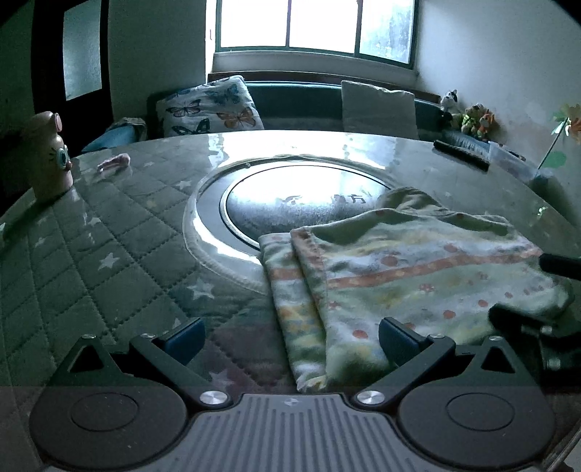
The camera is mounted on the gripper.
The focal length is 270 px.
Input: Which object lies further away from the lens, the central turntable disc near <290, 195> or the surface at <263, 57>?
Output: the surface at <263, 57>
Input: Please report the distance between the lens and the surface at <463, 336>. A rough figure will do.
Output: approx. 0.14 m
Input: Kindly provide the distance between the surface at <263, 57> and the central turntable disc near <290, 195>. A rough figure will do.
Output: approx. 2.45 m
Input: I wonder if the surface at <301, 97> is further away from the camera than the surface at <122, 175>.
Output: yes
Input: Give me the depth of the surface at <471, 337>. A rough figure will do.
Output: approx. 0.14 m
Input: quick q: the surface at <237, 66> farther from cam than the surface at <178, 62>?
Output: yes
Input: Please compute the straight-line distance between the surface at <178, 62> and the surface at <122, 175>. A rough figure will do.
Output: approx. 1.73 m
